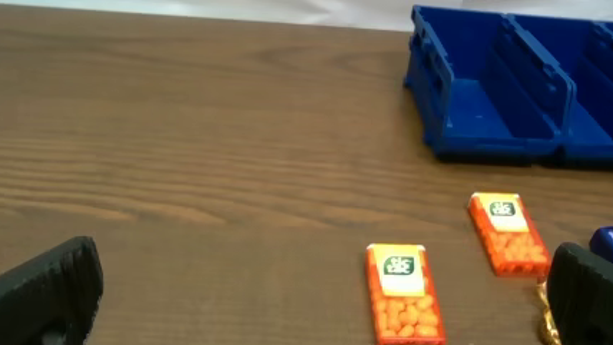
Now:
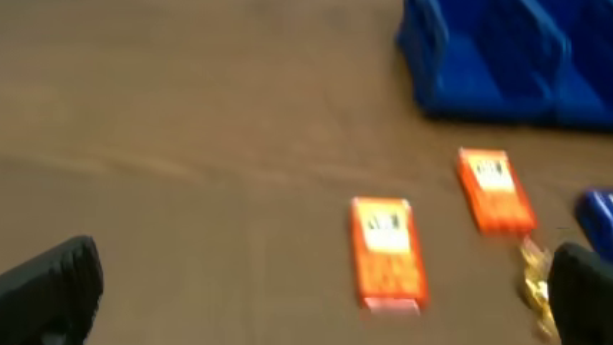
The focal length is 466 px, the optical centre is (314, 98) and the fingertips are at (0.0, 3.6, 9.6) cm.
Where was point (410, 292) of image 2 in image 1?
[428, 336]
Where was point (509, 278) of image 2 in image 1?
[527, 321]
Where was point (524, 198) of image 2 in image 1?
[539, 239]
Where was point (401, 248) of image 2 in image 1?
[417, 292]
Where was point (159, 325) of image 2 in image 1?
out of view
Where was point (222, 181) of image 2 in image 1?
[237, 228]
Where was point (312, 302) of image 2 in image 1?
out of view
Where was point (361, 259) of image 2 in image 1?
[378, 304]
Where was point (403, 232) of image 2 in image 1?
[418, 276]
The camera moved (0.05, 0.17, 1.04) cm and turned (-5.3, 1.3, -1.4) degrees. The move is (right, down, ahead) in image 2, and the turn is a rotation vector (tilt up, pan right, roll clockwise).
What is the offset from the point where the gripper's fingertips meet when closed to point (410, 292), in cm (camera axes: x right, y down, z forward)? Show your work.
In image 1: (428, 336)
Lens distortion: small
Corrected for the turn = (428, 336) rotated by (5.3, -1.3, 1.4) degrees = (407, 285)
Shift in y = 285 - 292 = -7 px, too small to triangulate
Estimated depth ~ 25.6 cm
Right of the camera = (x - centre x) * depth / focal length = (410 - 314) * 25.6 / 466 = 5.3 cm
Down from the camera = (y - centre y) * depth / focal length = (292 - 98) * 25.6 / 466 = 10.7 cm
From the fingertips = (right, down, depth) - fingertips = (5.3, 10.7, 25.6) - (0.0, 3.6, 9.6) = (5.3, 7.1, 16.0) cm
If I closed now, would that point be between the fingertips? no
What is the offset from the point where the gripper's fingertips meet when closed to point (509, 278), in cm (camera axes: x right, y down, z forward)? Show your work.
In image 1: (527, 321)
Lens distortion: small
Corrected for the turn = (527, 321) rotated by (5.3, -1.3, 1.4) degrees = (502, 273)
Shift in x = 502 - 509 = -7 px, too small to triangulate
Estimated depth ~ 28.1 cm
Right of the camera = (x - centre x) * depth / focal length = (509 - 314) * 28.1 / 466 = 11.8 cm
Down from the camera = (y - centre y) * depth / focal length = (278 - 98) * 28.1 / 466 = 10.9 cm
From the fingertips = (right, down, depth) - fingertips = (11.8, 10.9, 28.1) - (0.0, 3.6, 9.6) = (11.8, 7.3, 18.5) cm
If I closed now, would that point be between the fingertips? no
